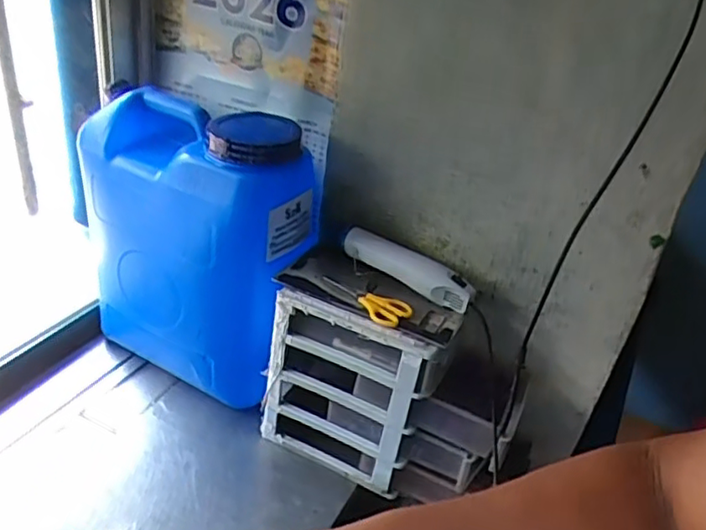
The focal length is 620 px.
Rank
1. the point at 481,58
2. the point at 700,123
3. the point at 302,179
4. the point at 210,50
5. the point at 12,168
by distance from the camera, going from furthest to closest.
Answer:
the point at 12,168
the point at 210,50
the point at 302,179
the point at 481,58
the point at 700,123

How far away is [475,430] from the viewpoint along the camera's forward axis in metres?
0.778

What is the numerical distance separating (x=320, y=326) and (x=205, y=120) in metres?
0.332

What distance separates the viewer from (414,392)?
0.780 meters

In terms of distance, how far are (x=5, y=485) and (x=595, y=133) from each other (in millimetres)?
872

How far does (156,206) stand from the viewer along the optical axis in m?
0.859

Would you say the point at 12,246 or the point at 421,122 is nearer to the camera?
the point at 421,122

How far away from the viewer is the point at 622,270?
0.783 meters

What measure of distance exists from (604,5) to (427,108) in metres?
0.235

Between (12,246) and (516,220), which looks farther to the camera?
(12,246)

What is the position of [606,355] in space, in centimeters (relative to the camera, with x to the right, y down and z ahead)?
(33.7, 12.1, 82.9)

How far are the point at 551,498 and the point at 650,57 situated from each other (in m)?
0.593

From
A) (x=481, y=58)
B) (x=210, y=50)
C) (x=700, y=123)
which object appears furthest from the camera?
(x=210, y=50)

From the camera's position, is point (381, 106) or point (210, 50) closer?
point (381, 106)

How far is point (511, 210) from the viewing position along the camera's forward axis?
0.803 meters

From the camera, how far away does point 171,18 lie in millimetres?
970

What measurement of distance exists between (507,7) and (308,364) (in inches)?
19.87

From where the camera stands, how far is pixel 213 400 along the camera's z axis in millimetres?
995

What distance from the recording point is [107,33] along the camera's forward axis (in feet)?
3.139

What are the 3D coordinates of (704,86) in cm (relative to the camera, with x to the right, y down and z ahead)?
(36.6, -18.5, 65.0)

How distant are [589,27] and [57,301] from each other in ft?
4.649

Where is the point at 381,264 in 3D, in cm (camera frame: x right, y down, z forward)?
(3.9, -0.1, 86.0)

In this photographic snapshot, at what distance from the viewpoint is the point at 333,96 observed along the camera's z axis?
2.883 ft
